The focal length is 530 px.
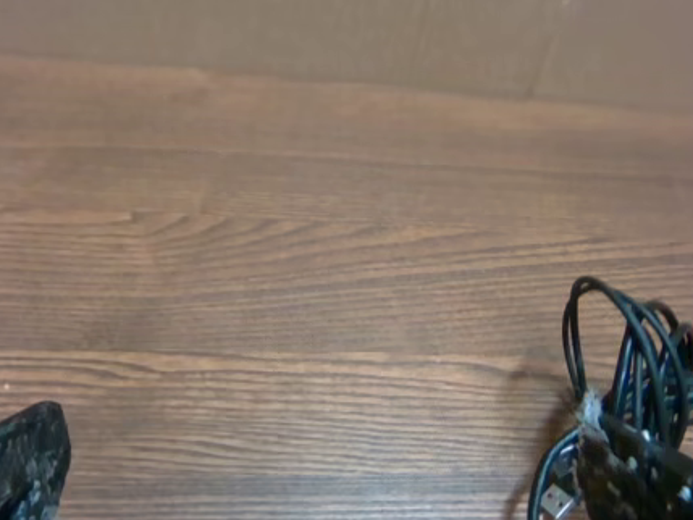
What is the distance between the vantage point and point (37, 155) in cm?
40.8

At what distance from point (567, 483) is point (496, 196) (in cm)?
25.3

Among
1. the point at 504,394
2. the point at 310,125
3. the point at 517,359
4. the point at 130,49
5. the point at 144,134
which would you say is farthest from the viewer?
the point at 130,49

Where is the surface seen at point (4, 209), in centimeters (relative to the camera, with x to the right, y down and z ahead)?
(-23.9, -3.5, 35.6)

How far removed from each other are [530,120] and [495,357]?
1.143 ft

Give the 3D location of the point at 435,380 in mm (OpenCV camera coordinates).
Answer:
(50, 69, 302)

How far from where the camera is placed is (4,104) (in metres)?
0.458

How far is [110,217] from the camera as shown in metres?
0.366

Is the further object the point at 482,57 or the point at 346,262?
the point at 482,57

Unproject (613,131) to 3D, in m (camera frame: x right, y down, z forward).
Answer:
(0.293, -0.142, 0.581)

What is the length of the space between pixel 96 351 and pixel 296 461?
0.412 ft

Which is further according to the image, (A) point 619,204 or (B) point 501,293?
(A) point 619,204

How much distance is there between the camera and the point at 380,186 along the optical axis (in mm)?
439

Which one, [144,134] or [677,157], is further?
[677,157]

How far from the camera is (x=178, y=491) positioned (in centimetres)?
23.7

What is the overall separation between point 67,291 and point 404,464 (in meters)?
0.219

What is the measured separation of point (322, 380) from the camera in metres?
0.291

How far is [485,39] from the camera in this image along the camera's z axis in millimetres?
574

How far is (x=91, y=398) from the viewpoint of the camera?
0.263m

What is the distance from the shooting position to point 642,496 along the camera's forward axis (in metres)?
0.080

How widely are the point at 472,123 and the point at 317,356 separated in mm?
349

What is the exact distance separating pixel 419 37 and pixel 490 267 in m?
0.308

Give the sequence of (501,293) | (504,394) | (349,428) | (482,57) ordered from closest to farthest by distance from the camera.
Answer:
(349,428) < (504,394) < (501,293) < (482,57)
